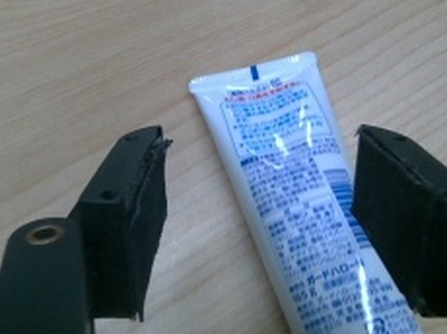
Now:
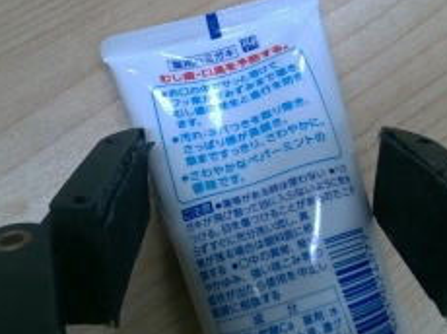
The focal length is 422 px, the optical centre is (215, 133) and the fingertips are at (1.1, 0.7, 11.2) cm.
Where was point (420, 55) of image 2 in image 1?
[383, 91]
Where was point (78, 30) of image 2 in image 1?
[174, 77]
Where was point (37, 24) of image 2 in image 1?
[150, 74]
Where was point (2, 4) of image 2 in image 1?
[131, 64]
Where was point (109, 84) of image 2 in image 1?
[193, 106]
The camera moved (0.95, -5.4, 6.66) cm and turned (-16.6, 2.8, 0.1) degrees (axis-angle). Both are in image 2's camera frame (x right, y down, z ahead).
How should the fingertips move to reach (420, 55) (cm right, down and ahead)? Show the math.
Match in image 1: (383, 91)
Lens distortion: small
Without the rotation = (383, 91) rotated by (16.6, -2.8, -0.1) degrees = (371, -38)
Parallax in y = -38 - 55 = -93 px
Pixels from centre = -38 - 133 = -171 px
Depth = (focal length * move down - pixels from centre * move ahead) / parallax = (422 * (-5.4) - (-171) * 6.66) / (-93) = (-2278.8 - (-1138.86)) / (-93) = -1139.94 / (-93) = 12.3 cm
Right of the camera = (x - centre x) * depth / focal length = (420 - 215) * 12.3 / 422 = 6.0 cm
Down from the camera = (y - centre y) * depth / focal length = (55 - 133) * 12.3 / 422 = -2.3 cm
Offset = (right, down, depth) - fingertips = (6.0, -2.3, 12.3) - (1.1, 0.7, 11.2) = (4.9, -3.0, 1.1) cm
Between the fingers? no
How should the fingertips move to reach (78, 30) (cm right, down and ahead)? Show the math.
Match in image 1: (174, 77)
Lens distortion: small
Without the rotation = (174, 77) rotated by (16.6, -2.8, -0.1) degrees = (148, -57)
Parallax in y = -57 - 30 = -87 px
Pixels from centre = -57 - 133 = -190 px
Depth = (focal length * move down - pixels from centre * move ahead) / parallax = (422 * (-5.4) - (-190) * 6.66) / (-87) = (-2278.8 - (-1265.4)) / (-87) = -1013.4 / (-87) = 11.6 cm
Right of the camera = (x - centre x) * depth / focal length = (78 - 215) * 11.6 / 422 = -3.8 cm
Down from the camera = (y - centre y) * depth / focal length = (30 - 133) * 11.6 / 422 = -2.8 cm
Offset = (right, down, depth) - fingertips = (-3.8, -2.8, 11.6) - (1.1, 0.7, 11.2) = (-4.9, -3.5, 0.4) cm
Between the fingers? no
